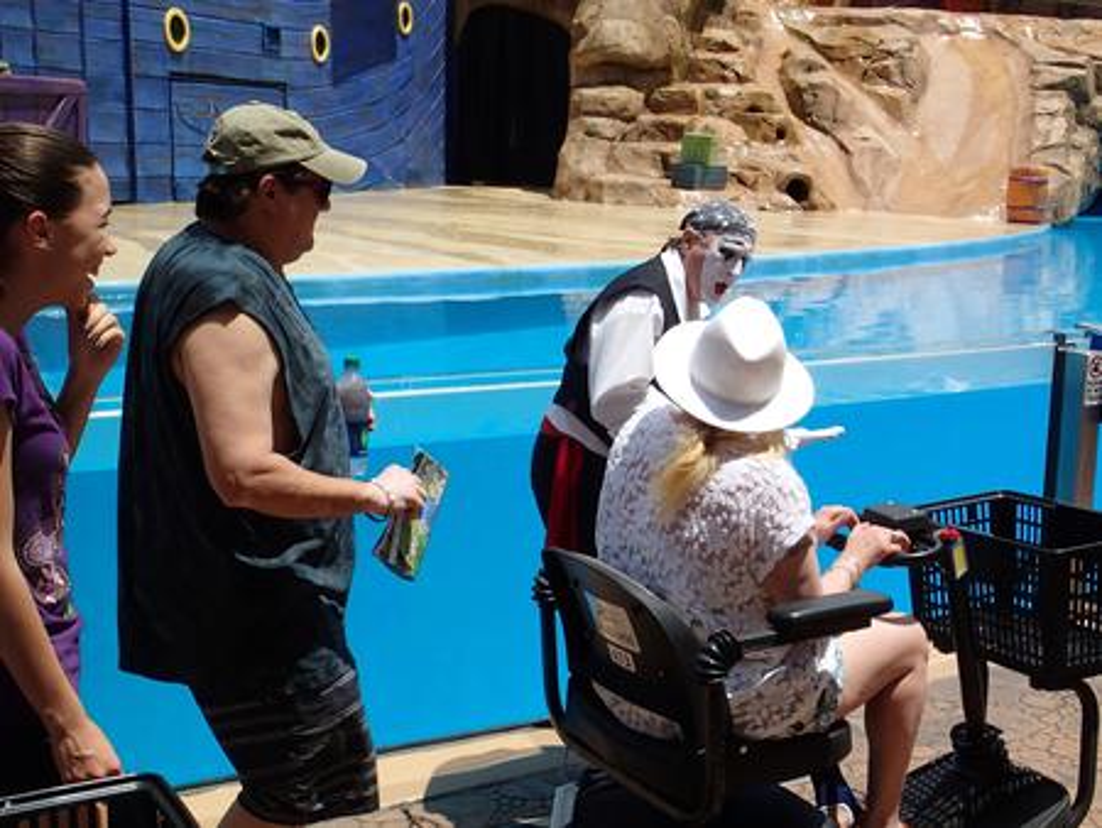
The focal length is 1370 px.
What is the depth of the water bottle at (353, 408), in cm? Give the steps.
Endpoints: (344, 358), (364, 470)
Actual size ≈ 22.0 cm
Size in the image = sqrt((364 - 344)^2 + (470 - 358)^2) = 114 px
Distance from the camera = focal length * actual size / size in the image = 1370 * 22.0 / 114 = 264.4 cm
